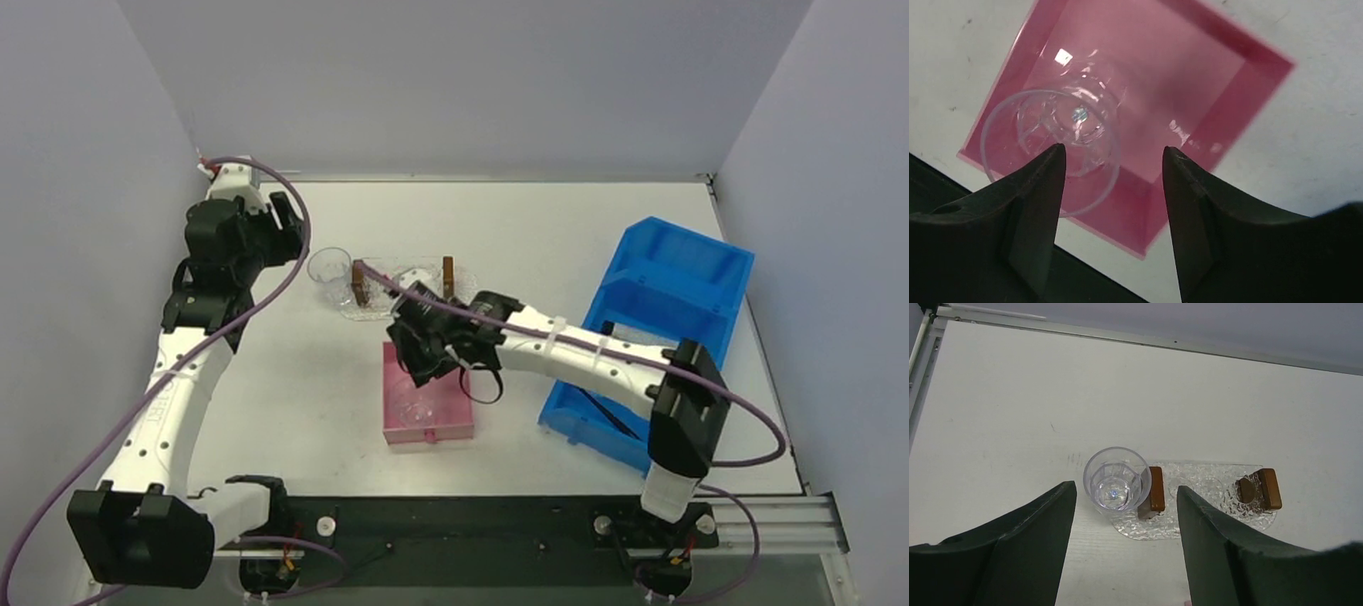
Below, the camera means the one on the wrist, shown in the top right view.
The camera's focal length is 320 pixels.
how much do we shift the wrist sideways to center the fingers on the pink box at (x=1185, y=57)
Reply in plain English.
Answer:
Centering the tool tip on the pink box at (x=1185, y=57) calls for a sideways translation of 56 mm right.
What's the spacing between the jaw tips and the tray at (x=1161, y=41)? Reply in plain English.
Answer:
Straight-line range from the fingertips to the tray at (x=1161, y=41): 129 mm.
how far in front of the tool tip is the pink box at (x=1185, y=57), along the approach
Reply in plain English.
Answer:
The approach-axis offset between the TCP and the pink box at (x=1185, y=57) is 113 mm.
